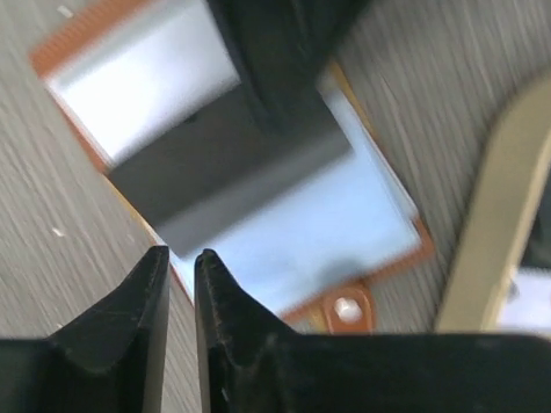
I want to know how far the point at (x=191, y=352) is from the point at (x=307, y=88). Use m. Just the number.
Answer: 0.137
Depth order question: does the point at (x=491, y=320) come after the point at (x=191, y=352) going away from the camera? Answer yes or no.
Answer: No.
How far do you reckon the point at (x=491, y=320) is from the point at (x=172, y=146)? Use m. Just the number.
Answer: 0.131
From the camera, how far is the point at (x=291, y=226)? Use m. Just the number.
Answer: 0.209
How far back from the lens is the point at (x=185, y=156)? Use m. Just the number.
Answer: 0.196
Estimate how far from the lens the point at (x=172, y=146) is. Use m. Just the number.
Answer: 0.194
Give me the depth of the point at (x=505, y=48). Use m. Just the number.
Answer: 0.206
